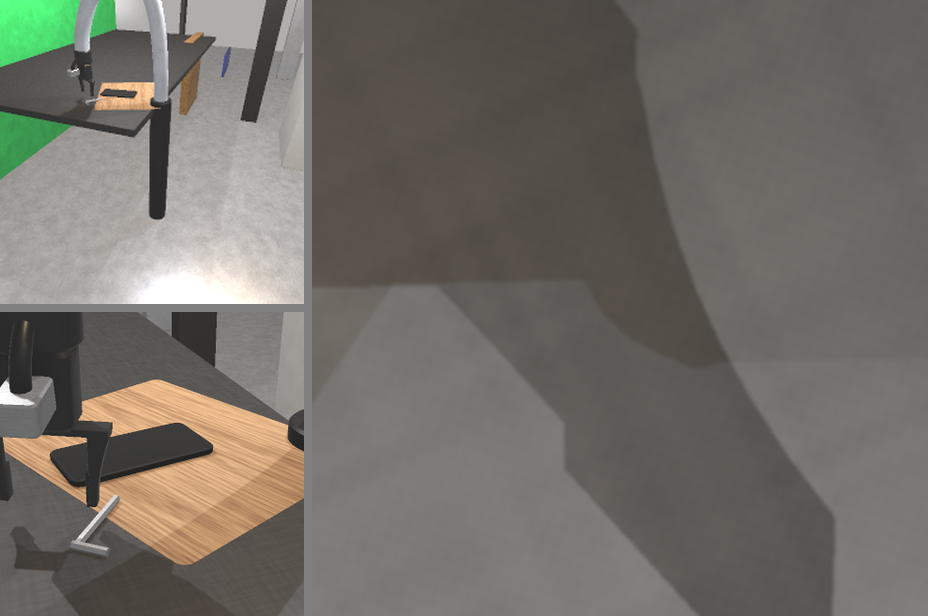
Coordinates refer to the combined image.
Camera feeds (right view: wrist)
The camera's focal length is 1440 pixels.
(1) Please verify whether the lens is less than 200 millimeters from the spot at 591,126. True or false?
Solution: true
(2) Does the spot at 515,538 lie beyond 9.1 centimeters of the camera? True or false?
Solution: true
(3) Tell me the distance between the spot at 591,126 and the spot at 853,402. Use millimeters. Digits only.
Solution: 31
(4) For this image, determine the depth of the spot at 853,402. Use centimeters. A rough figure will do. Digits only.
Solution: 12
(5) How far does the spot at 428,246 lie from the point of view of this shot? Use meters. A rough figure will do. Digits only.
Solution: 0.11
